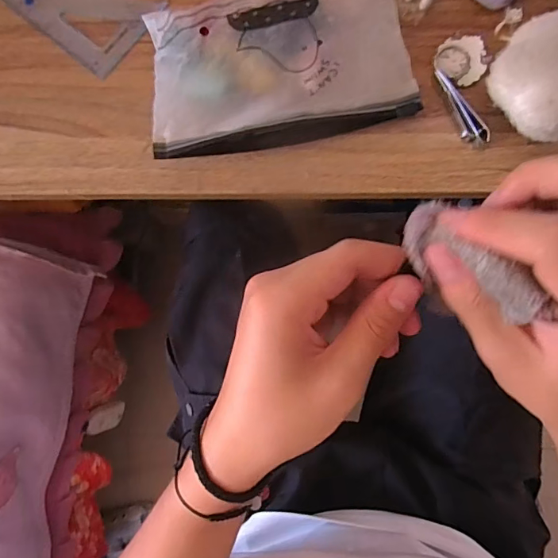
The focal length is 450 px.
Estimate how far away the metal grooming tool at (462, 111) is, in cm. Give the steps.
Edges: (434, 68), (489, 141)
True size parallel to the image plane ≈ 5.8 cm
Size in the image = √((489 - 434)² + (141 - 68)²) = 91 px
Distance = focal length · true size / size in the image = 450 · 5.8 / 91 = 28.7 cm
